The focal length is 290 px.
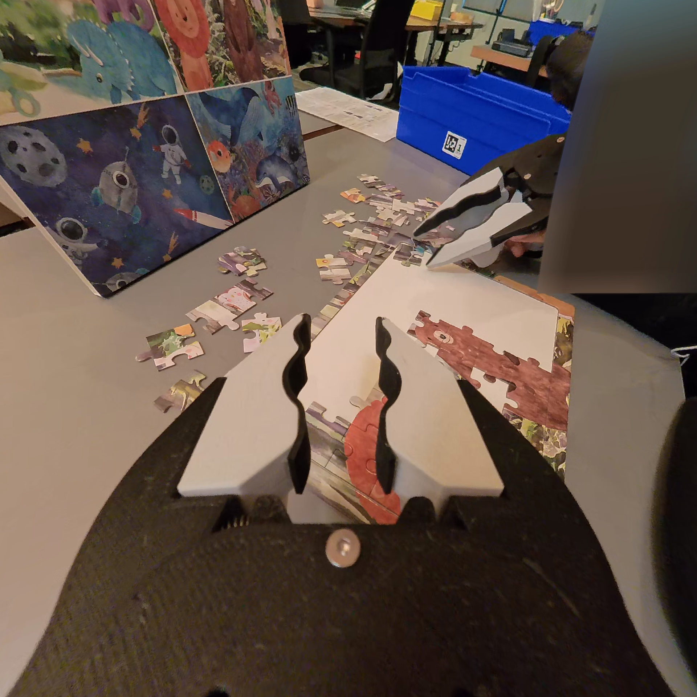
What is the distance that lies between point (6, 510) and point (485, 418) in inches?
9.01

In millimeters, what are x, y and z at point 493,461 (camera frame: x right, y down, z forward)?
(34, 27, 69)

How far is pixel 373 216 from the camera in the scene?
0.382m

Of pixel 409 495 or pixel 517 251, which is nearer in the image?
pixel 409 495

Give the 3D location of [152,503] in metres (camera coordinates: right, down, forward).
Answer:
(-0.040, 0.032, 0.060)

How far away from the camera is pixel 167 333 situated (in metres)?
0.226

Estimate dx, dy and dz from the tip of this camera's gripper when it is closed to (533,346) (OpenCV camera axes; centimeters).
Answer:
(17.3, 1.3, 12.0)

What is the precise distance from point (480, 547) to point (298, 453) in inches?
1.65

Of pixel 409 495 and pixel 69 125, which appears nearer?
pixel 409 495

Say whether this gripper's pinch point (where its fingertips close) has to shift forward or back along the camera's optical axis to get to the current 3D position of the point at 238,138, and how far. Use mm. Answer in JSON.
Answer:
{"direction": "forward", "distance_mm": 149}

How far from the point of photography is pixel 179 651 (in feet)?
0.130

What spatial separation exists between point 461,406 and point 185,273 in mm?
274

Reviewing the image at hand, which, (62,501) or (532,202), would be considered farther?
(532,202)

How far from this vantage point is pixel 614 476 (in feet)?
0.668

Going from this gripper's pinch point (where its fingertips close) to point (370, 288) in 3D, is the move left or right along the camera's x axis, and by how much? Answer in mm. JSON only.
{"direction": "right", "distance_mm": 22}

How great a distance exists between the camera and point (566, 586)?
0.161 feet

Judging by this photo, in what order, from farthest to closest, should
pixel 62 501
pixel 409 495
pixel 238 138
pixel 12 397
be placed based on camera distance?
pixel 238 138 > pixel 12 397 > pixel 62 501 > pixel 409 495

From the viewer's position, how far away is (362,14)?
2.187 metres

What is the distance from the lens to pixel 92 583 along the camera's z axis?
4.9 centimetres

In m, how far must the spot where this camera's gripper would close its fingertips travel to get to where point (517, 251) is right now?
0.288

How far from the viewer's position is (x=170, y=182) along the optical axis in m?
0.257

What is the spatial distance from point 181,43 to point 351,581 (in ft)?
1.208

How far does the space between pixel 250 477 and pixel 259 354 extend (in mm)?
50

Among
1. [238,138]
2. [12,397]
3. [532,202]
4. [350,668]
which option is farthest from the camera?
[238,138]

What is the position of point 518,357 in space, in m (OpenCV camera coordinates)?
(0.152, 0.008, 0.261)

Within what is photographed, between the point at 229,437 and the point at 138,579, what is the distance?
3.0 centimetres

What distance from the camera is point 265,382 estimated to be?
3.65 inches
